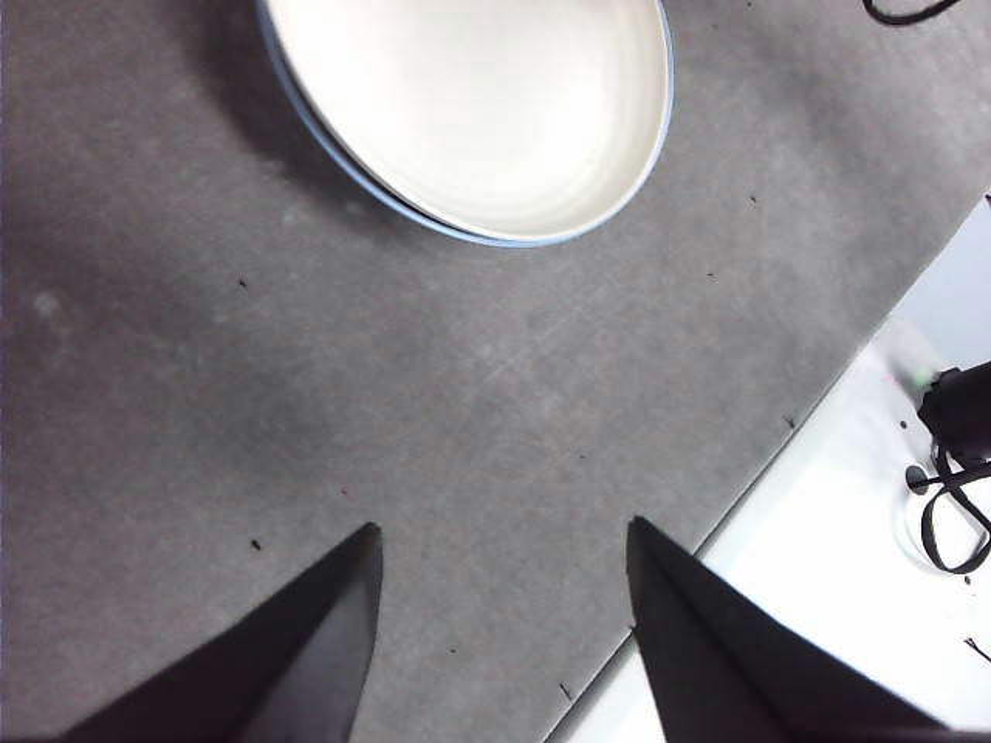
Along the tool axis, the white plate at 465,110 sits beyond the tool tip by 29.1 cm.
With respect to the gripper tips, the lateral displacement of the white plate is 2.3 cm to the left.
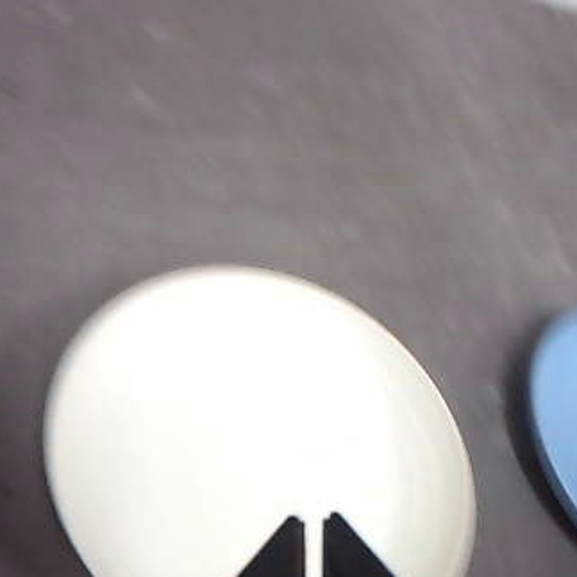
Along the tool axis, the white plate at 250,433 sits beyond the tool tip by 24.7 cm.
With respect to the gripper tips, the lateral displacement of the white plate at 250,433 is 3.2 cm to the left.
